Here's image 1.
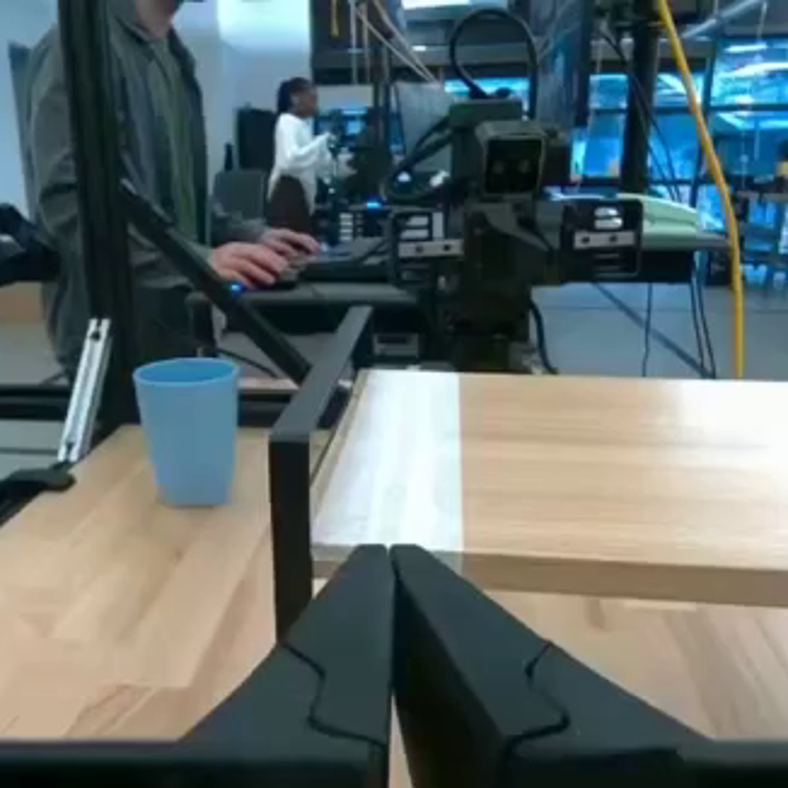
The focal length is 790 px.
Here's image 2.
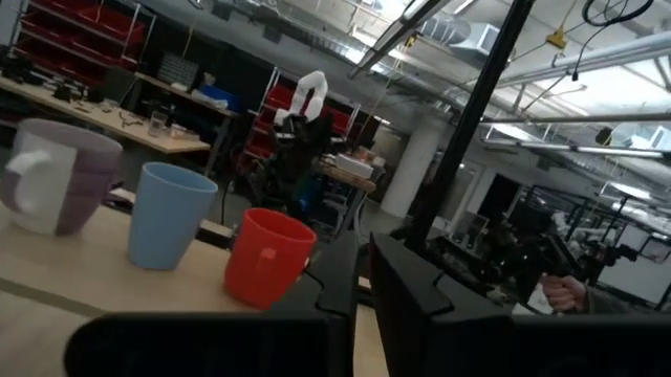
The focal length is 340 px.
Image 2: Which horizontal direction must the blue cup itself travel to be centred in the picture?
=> right
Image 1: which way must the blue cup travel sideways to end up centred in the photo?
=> right
